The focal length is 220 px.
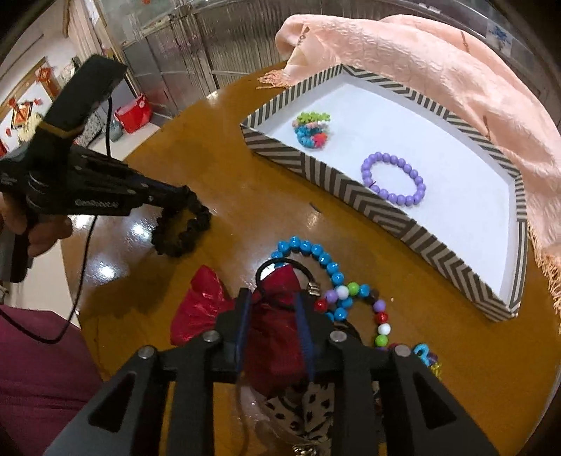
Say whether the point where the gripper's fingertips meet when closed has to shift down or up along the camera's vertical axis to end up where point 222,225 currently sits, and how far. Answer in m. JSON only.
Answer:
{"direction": "up", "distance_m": 0.049}

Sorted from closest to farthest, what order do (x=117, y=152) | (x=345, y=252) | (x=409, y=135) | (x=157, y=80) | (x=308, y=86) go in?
(x=345, y=252)
(x=409, y=135)
(x=308, y=86)
(x=157, y=80)
(x=117, y=152)

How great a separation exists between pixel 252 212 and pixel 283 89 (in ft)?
0.800

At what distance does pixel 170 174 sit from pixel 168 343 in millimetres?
189

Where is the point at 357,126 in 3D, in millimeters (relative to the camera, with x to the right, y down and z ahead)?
(104, -138, 221)

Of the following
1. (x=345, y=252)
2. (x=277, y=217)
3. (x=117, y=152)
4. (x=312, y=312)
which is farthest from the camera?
(x=117, y=152)

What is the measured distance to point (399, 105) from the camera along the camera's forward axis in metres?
0.234

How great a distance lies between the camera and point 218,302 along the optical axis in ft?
0.488

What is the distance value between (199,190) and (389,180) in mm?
194

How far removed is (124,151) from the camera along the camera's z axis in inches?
67.94

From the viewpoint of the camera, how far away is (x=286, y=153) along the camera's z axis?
18.1 cm

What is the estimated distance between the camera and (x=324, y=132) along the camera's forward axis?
0.221 meters

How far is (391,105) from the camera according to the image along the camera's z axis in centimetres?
23.5

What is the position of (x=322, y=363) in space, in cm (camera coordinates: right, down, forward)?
(1.8, 4.5, 6.7)

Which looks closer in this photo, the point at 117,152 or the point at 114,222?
the point at 114,222

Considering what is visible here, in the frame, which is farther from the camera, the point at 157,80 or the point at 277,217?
the point at 157,80

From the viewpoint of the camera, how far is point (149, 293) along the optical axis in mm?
170

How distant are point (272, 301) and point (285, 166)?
0.438 ft

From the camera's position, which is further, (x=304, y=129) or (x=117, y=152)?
(x=117, y=152)

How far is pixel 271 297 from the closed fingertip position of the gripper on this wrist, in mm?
3

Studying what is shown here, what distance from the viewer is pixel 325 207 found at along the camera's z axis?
185mm

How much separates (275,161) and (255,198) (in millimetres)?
46

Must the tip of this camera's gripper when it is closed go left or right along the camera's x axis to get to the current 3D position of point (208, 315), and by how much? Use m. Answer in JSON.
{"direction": "left", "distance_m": 0.047}

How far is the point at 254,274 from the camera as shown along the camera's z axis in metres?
0.167

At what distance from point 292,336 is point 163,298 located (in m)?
0.117

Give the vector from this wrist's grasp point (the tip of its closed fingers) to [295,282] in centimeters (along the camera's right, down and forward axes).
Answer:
(1.5, -0.8, 1.0)

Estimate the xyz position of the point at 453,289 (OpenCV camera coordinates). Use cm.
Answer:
(16.0, 4.4, 13.5)
